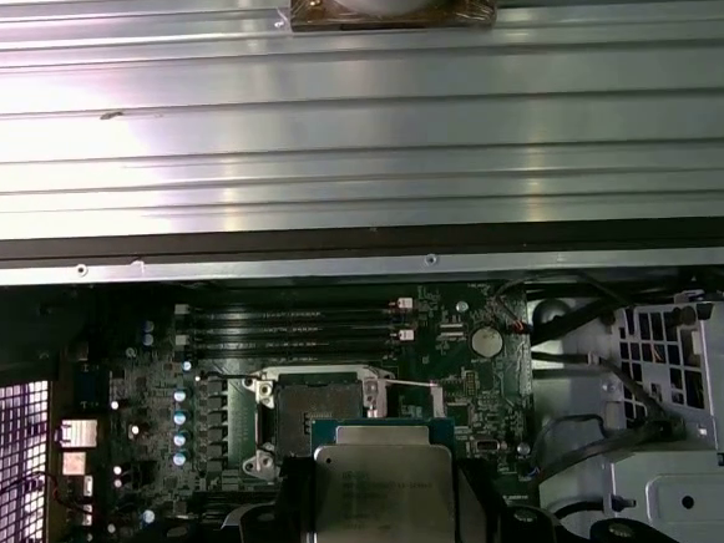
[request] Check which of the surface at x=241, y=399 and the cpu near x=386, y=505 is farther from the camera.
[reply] The surface at x=241, y=399 sits farther back.
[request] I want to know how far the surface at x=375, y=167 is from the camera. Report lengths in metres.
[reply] Roughly 0.376 metres from the viewpoint.
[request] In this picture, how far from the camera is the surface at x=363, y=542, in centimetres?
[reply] 14.2 centimetres from the camera.
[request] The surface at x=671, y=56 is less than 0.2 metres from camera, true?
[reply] nope
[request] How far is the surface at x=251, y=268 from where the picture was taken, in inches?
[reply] 7.5 inches, roughly.
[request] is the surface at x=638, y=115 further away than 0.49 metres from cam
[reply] nope
